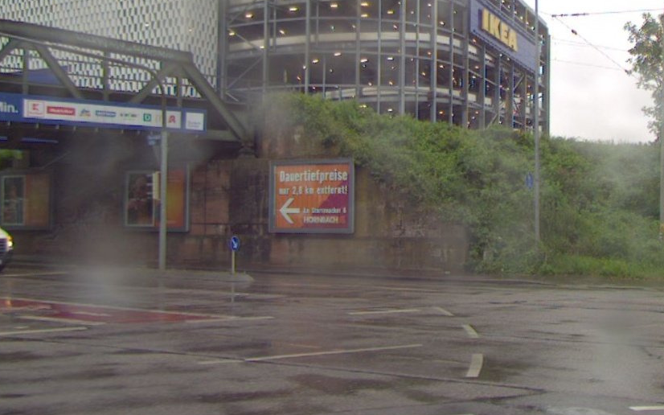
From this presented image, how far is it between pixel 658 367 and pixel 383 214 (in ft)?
72.3

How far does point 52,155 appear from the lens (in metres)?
40.9

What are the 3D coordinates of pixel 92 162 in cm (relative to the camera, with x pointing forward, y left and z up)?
(3800, 1108, 201)

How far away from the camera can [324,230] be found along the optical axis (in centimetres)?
3154

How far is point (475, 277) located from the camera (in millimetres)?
24987

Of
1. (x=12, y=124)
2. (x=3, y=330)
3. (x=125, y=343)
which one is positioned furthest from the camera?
(x=12, y=124)

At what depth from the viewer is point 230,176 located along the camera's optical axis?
33927 mm

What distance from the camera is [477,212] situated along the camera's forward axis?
96.8ft

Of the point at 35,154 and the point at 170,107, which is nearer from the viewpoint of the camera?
the point at 170,107

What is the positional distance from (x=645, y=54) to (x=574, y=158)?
231 inches

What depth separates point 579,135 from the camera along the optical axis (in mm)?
41550

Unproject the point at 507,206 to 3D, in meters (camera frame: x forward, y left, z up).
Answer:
(30.52, -6.88, 0.04)

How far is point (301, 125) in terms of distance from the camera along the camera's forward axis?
32.2 meters

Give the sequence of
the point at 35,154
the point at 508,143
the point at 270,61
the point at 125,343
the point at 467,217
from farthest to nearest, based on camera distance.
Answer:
the point at 270,61
the point at 35,154
the point at 508,143
the point at 467,217
the point at 125,343

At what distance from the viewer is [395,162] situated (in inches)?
1199

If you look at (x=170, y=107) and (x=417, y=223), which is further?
(x=170, y=107)

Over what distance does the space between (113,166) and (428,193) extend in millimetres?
15805

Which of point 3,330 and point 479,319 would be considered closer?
point 3,330

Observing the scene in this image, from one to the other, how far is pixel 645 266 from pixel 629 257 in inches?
26.6

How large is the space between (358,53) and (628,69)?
4291 centimetres

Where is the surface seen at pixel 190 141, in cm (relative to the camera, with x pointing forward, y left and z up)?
(3648, 636, 290)

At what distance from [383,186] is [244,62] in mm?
51693

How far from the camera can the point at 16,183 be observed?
132 ft
